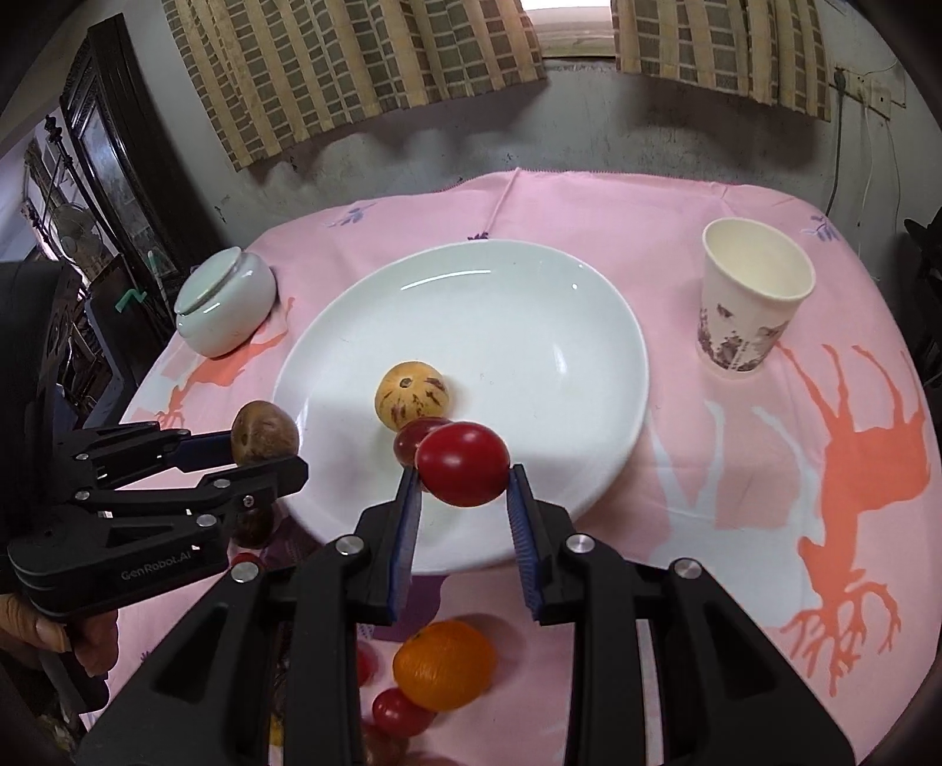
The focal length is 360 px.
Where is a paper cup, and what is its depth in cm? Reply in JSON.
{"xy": [754, 295], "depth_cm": 13.0}
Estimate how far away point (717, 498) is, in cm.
15.3
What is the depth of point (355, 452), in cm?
23.0
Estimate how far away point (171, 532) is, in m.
0.073
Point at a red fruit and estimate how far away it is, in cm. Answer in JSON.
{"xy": [463, 464], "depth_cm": 11.2}
